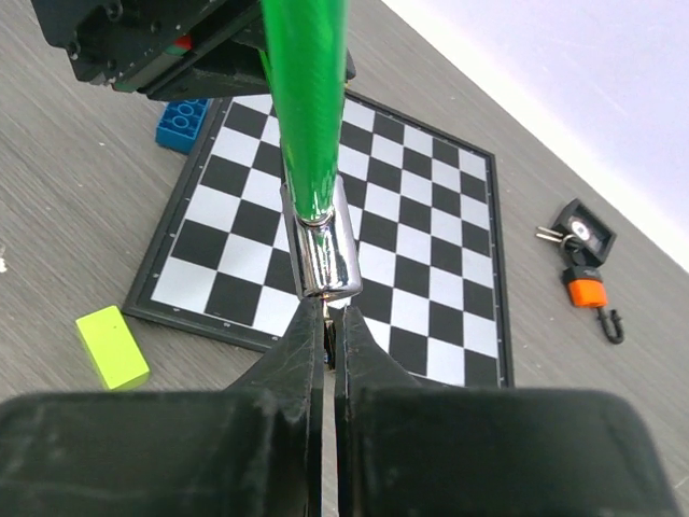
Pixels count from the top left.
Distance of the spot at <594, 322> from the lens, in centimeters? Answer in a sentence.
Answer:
The depth of the spot at <594, 322> is 51 centimeters.
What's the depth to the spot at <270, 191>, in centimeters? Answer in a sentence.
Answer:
Relative to the camera, the spot at <270, 191> sits at a depth of 40 centimeters.
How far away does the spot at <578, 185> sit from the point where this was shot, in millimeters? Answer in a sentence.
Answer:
The distance from the camera to the spot at <578, 185> is 642 millimeters.
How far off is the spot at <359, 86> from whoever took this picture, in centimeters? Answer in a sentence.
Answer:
From the viewpoint of this photo, the spot at <359, 86> is 55 centimeters away.
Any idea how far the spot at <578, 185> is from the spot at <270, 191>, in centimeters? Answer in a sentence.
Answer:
A string stretched from the spot at <578, 185> to the spot at <270, 191> would measure 46 centimeters.
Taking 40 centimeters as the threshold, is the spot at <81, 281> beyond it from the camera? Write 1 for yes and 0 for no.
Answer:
0
